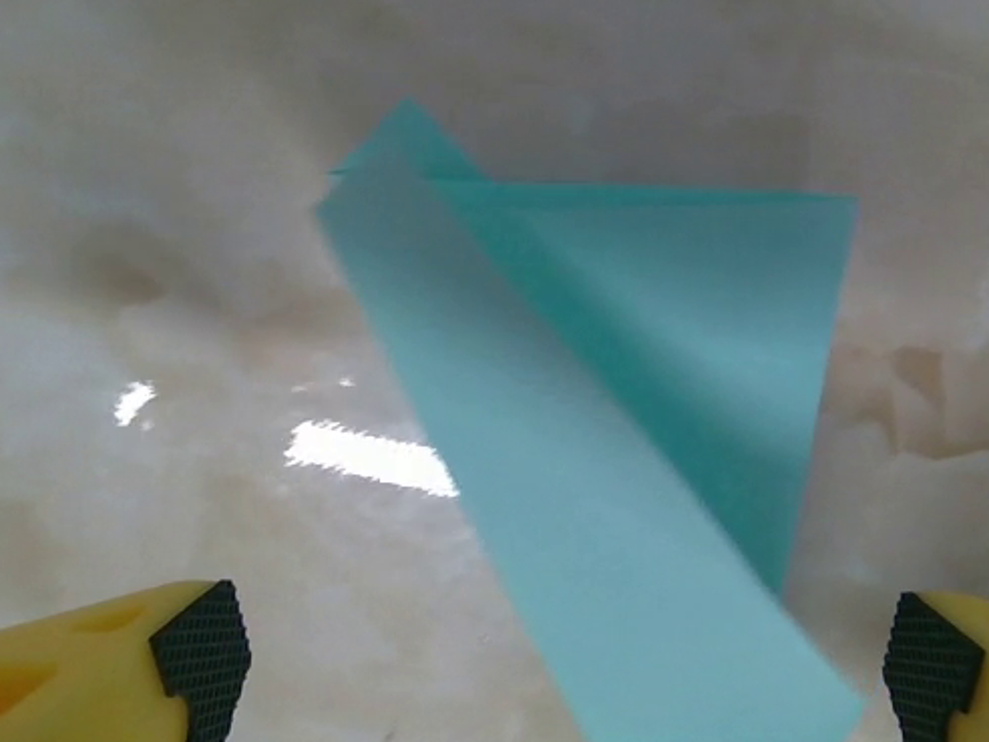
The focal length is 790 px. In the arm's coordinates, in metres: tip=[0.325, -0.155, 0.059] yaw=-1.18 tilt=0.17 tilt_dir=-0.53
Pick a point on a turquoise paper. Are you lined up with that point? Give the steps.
Turquoise paper: at (606, 350)
Where the gripper would land: (530, 444)
Offset right in the image ≈ 0.013 m
Offset up in the image ≈ 0.018 m
Image right, in the arm's axes = (cos(yaw), sin(yaw)) = (cos(-1.18), sin(-1.18)) = (0.381, -0.925)
Image up, in the arm's axes = (-sin(yaw), cos(yaw)) = (0.925, 0.381)
Move = offset right * image right + offset up * image up = 0.013 * (0.381, -0.925) + 0.018 * (0.925, 0.381) = (0.022, -0.005) m
Target = tip + move = (0.325, -0.155) + (0.022, -0.005) = (0.347, -0.160) m
Distance to move = sqrt(0.022^2 + (-0.005)^2) = 0.023 m
Lined up (within 0.02 m)? 0.023 >= 0.02, so no
